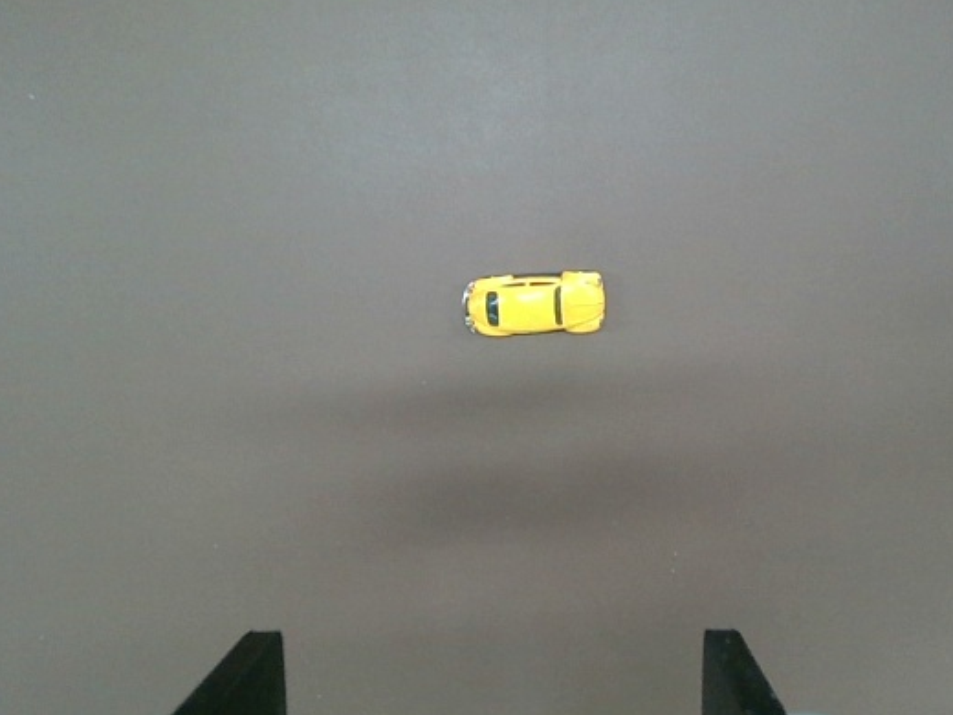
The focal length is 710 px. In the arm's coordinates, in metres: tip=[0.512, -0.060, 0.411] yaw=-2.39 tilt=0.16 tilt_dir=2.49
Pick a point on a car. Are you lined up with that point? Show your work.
Car: at (508, 305)
Spot straight below the gripper: (512, 332)
Offset right in the picture ~ -0.004 m
Offset up in the picture ~ 0.021 m
Picture right, in the arm's axes = (cos(yaw), sin(yaw)) = (cos(-2.39), sin(-2.39)) = (-0.731, -0.683)
Picture up, in the arm's axes = (-sin(yaw), cos(yaw)) = (0.683, -0.731)
Move = offset right * picture right + offset up * picture up = -0.004 * (-0.731, -0.683) + 0.021 * (0.683, -0.731) = (0.017, -0.013) m
New position = tip + move = (0.512, -0.060) + (0.017, -0.013) = (0.529, -0.073) m
Distance to move = sqrt(0.017**2 + (-0.013)**2) = 0.021 m
Lined up (within 0.02 m)? 0.021 >= 0.02, so no
